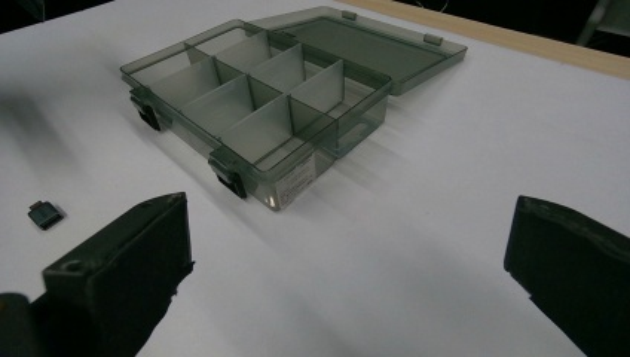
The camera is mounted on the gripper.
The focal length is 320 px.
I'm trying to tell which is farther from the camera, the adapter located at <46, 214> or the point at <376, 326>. The adapter located at <46, 214>.
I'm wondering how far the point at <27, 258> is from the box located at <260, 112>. ~0.177 metres.
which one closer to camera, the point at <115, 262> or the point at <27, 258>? The point at <115, 262>.
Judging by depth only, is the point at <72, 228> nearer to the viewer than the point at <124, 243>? No.
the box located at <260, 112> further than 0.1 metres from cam Yes.
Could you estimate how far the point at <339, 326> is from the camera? ~0.165 metres.
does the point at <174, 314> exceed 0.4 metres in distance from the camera No.
